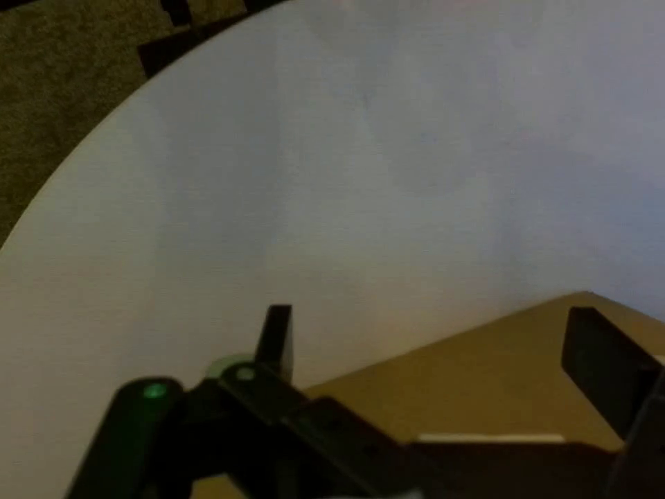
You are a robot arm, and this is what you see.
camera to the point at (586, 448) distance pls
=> That's 3.8in.
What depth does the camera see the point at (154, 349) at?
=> The camera is 23.2in from the point at (154, 349).
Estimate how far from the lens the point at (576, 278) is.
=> About 23.4in from the camera.
